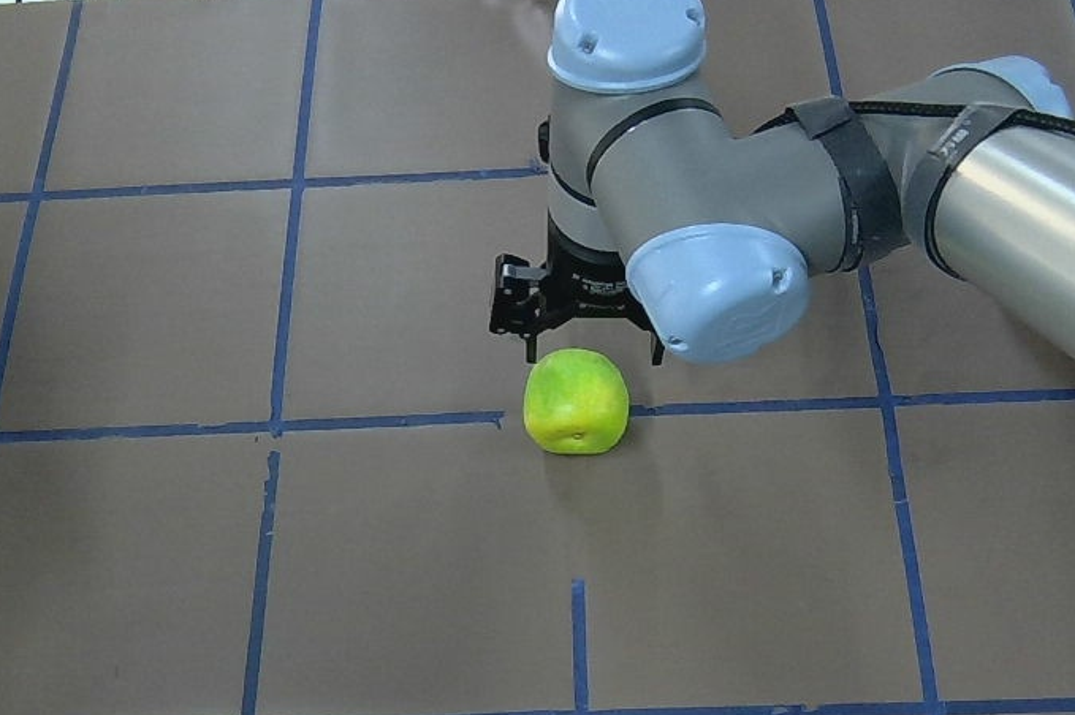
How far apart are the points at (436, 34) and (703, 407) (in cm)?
46.3
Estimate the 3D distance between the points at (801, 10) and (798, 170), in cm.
61.3
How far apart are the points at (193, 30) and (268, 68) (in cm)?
10.1
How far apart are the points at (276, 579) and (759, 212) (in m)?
0.50
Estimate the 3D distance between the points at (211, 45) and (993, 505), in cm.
82.4
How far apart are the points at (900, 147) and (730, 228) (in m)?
0.09
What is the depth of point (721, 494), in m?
0.85
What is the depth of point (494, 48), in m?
1.04
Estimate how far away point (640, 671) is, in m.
0.80
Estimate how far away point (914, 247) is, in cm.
52.5
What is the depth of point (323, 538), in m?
0.85
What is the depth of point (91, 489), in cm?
87.9
